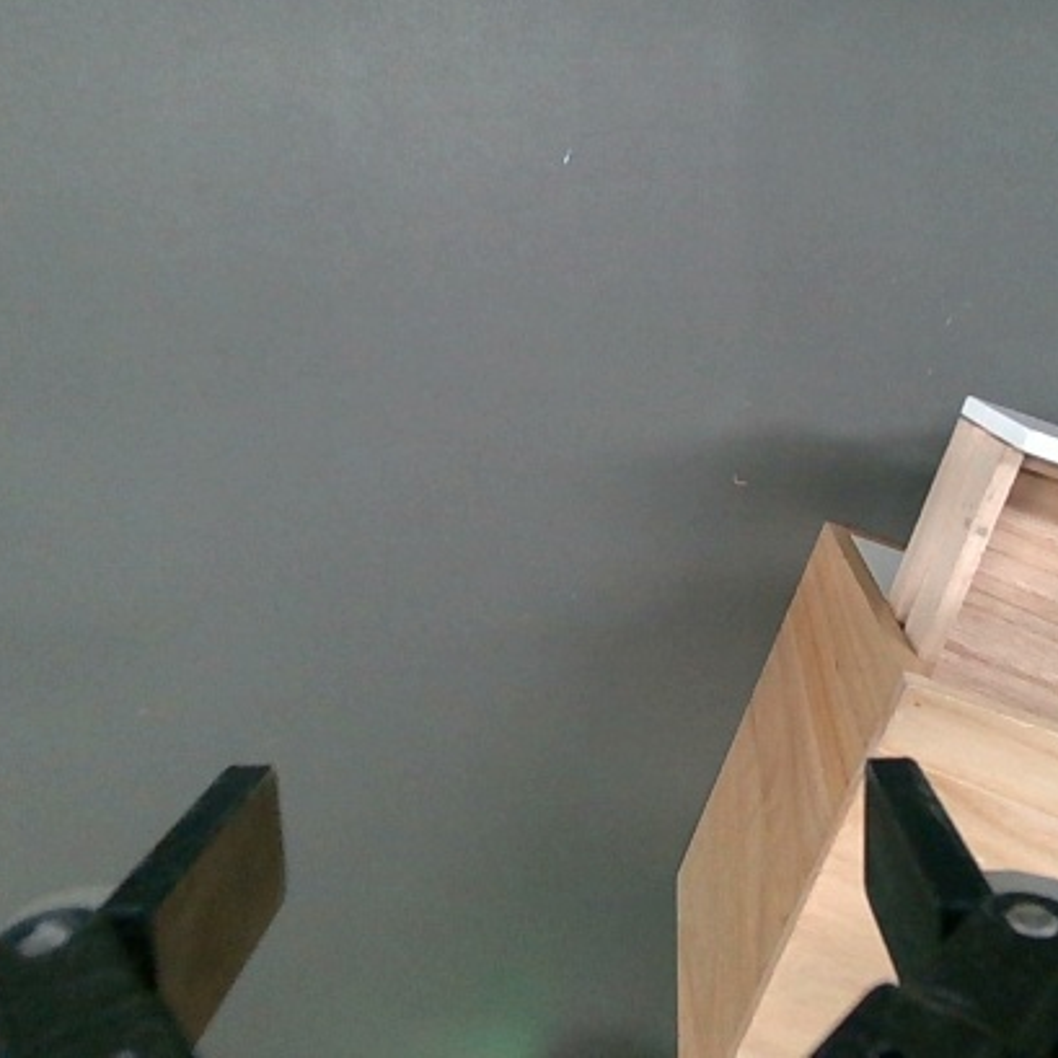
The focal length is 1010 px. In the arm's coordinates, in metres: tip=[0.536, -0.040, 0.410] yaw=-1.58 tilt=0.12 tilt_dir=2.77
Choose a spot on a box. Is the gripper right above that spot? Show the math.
Box: at (787, 854)
Going straight down, the gripper lands at: (652, 413)
Offset right in the image ≈ 0.063 m
Offset up in the image ≈ -0.174 m
Image right, in the arm's axes = (cos(yaw), sin(yaw)) = (cos(-1.58), sin(-1.58)) = (-0.009, -1.000)
Image up, in the arm's axes = (-sin(yaw), cos(yaw)) = (1.000, -0.009)
Move = offset right × image right + offset up × image up = 0.063 × (-0.009, -1.000) + (-0.174) × (1.000, -0.009) = (-0.175, -0.061) m
Target = tip + move = (0.536, -0.040) + (-0.175, -0.061) = (0.361, -0.101) m
Distance to move = √((-0.175)² + (-0.061)²) = 0.185 m
Lined up (within 0.02 m)? 0.185 ≥ 0.02, so no
